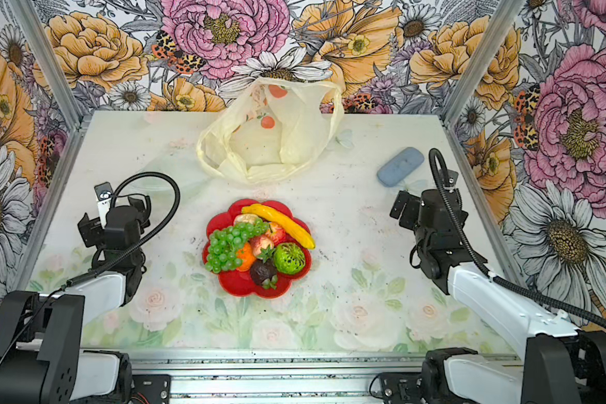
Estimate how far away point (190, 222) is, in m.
1.010
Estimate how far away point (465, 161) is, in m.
1.197
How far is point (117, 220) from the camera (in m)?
0.705
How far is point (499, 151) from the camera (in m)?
1.042
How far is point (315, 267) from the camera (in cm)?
92.9
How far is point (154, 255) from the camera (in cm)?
94.5
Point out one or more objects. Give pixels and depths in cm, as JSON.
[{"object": "grey-blue oval case", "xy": [396, 169], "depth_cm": 106.8}]
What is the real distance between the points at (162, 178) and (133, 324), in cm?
33.7
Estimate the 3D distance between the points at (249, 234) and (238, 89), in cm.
48.9
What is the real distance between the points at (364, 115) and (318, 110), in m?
0.253
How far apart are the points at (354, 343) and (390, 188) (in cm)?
42.4
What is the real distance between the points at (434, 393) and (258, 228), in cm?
43.8
